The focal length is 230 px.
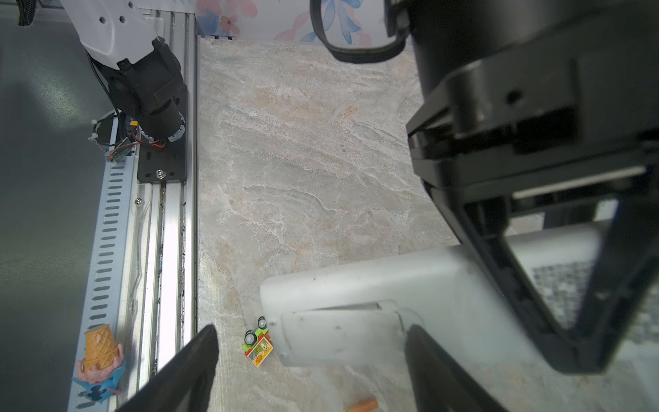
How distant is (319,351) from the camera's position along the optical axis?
0.117m

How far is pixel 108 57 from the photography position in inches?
10.22

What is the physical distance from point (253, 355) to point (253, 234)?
0.158 meters

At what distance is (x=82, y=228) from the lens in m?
0.330

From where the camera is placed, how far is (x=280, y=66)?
1.735ft

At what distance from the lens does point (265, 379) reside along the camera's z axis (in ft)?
0.999

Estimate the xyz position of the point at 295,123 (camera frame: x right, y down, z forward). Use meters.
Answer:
(-0.034, -0.158, 0.474)

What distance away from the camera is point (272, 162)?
43.0 centimetres

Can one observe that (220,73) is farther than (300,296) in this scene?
Yes

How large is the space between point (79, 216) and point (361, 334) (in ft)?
1.406

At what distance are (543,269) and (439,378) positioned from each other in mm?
54

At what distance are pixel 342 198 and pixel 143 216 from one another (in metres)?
0.322

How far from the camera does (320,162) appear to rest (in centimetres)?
44.9

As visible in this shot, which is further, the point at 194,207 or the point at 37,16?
the point at 37,16

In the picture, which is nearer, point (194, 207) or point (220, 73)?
point (194, 207)

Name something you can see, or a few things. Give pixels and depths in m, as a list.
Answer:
- cover panel [339,331]: 0.111 m

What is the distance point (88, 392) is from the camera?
24.9 cm

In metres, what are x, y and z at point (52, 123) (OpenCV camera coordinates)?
(-0.429, -0.130, 0.381)
